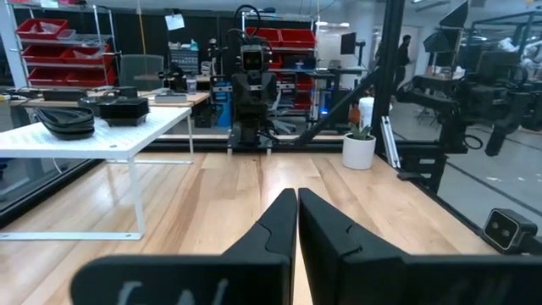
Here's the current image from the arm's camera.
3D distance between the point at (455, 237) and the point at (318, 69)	3.437 m
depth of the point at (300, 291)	0.313 m
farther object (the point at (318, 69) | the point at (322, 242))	the point at (318, 69)
